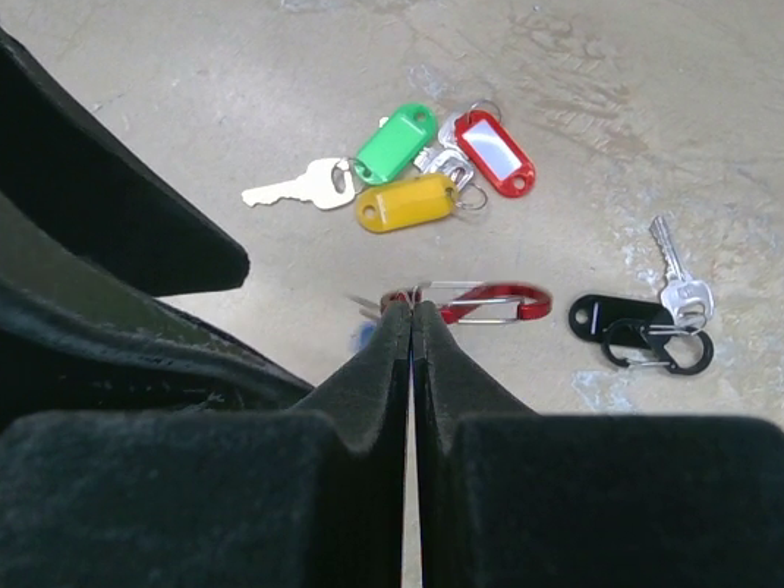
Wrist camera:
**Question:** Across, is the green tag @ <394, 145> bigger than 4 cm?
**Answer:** No.

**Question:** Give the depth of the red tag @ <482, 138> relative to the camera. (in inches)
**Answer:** ~11.1 in.

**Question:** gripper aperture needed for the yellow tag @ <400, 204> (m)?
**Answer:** ~0.022 m.

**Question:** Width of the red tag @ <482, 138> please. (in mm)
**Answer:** ~22 mm.

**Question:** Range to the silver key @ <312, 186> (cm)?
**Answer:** ~27.8 cm.

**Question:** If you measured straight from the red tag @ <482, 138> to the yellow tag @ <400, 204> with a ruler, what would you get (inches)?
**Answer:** ~2.1 in.

